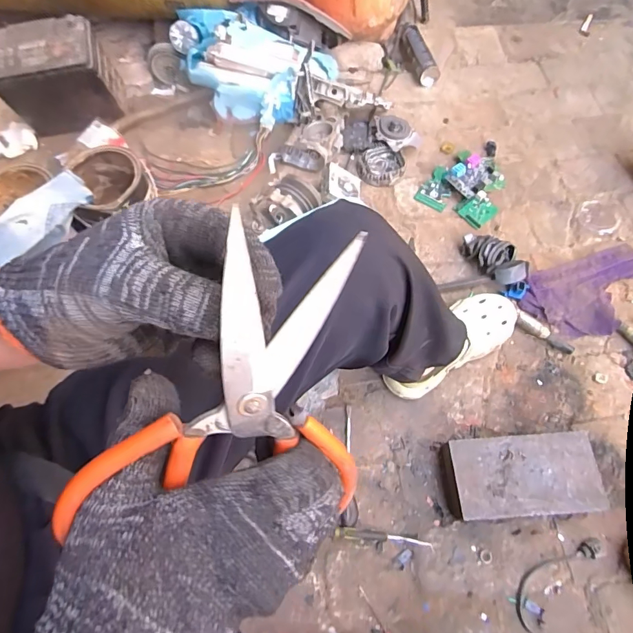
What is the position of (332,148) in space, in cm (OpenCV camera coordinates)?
(3.5, -37.2, 91.7)

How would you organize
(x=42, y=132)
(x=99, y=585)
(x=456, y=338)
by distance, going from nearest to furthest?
(x=99, y=585)
(x=456, y=338)
(x=42, y=132)

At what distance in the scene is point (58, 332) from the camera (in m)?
0.195

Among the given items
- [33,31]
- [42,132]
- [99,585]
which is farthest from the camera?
[42,132]

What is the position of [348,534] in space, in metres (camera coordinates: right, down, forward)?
(0.049, 0.336, 0.640)

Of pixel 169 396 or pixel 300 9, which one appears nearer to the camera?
pixel 169 396

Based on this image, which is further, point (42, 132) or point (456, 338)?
point (42, 132)

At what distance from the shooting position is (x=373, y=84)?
1080 millimetres

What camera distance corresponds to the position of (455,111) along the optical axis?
1.012 m

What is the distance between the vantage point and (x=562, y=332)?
2.537 ft

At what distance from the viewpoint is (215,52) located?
94.7 cm

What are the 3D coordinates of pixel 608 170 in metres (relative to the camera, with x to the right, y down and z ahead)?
(0.643, -0.321, 0.916)

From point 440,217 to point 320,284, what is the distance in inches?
31.64

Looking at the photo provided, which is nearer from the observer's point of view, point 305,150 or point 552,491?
point 552,491

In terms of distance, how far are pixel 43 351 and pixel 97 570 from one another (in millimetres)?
107

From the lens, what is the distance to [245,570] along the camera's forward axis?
0.176 meters

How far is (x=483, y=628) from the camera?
1.985 ft

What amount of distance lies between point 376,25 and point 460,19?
11.51 inches

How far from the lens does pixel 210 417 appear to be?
7.14 inches

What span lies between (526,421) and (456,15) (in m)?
1.137

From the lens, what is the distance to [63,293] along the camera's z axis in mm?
183

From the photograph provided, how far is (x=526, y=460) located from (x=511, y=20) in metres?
1.173

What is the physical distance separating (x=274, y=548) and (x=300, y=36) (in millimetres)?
1096
